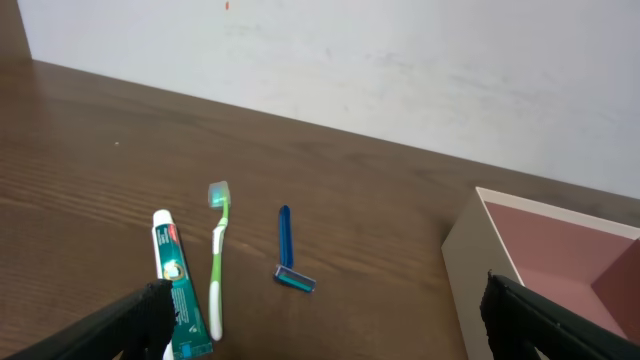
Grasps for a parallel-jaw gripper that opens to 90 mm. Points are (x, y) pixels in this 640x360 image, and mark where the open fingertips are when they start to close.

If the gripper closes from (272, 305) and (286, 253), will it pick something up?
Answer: No

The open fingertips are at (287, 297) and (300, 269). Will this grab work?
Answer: Yes

